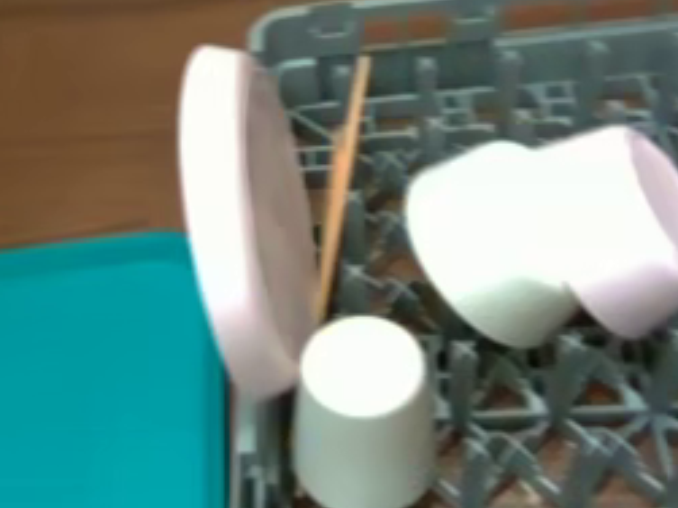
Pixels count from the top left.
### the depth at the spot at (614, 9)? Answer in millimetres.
621 mm.

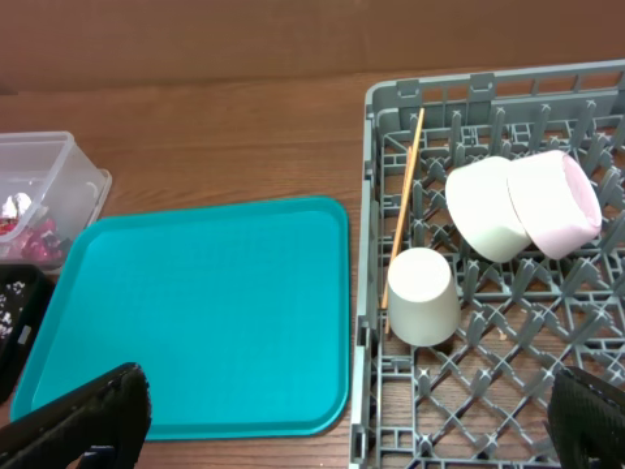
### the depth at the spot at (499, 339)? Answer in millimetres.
444 mm.

